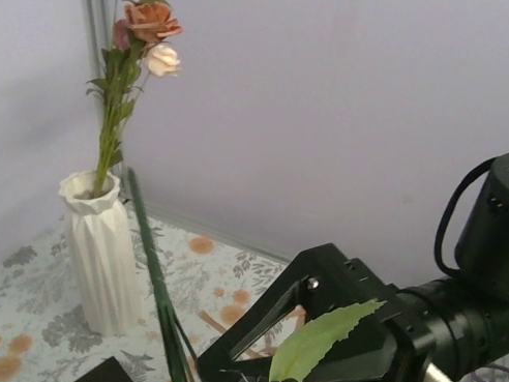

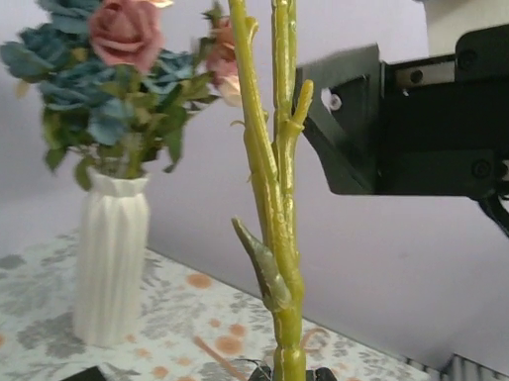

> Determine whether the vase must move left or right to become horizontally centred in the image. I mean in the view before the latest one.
right
